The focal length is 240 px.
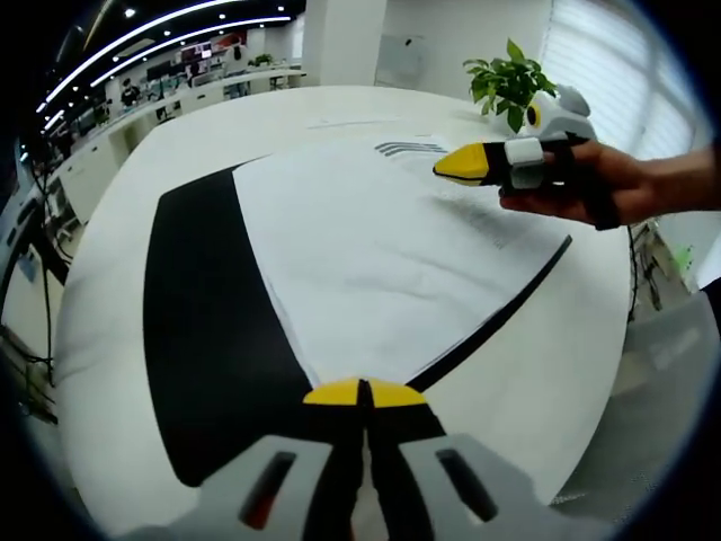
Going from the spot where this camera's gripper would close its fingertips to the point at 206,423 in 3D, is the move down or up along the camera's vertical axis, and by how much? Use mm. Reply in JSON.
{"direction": "down", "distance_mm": 29}

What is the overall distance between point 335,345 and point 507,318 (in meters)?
0.133

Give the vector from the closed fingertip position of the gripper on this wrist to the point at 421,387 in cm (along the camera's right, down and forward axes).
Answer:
(3.1, 1.0, 0.9)

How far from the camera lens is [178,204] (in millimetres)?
207

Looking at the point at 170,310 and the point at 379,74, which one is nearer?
the point at 170,310

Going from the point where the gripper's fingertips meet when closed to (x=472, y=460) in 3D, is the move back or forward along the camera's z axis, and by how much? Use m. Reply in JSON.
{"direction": "back", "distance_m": 0.069}

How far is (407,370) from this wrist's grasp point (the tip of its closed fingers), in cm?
2.4

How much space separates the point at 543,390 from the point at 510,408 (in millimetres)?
37

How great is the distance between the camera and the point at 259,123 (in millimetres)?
387

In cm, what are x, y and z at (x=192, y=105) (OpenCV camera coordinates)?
(-145.4, -140.2, 123.3)

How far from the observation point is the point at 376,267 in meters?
0.171

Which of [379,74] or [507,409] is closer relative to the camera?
[507,409]

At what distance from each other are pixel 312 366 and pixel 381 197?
0.168m

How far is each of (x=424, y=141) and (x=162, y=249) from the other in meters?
0.402

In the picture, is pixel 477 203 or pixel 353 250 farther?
pixel 477 203

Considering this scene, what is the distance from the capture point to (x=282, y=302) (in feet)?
0.485

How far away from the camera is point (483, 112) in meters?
0.780

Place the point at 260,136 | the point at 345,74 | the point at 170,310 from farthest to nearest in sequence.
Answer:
the point at 345,74
the point at 260,136
the point at 170,310

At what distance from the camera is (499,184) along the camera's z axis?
0.190 meters

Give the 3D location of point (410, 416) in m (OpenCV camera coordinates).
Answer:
(0.018, 0.055, 0.076)

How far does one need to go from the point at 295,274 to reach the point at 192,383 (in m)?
0.105

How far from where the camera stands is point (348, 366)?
0.125m

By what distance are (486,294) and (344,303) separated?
10.5 centimetres

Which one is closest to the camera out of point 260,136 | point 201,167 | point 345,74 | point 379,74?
point 201,167

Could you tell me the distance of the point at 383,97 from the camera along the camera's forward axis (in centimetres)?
66.4

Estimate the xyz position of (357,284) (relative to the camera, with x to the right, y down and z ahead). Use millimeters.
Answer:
(-4, 9, 161)

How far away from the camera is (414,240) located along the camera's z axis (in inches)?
7.51
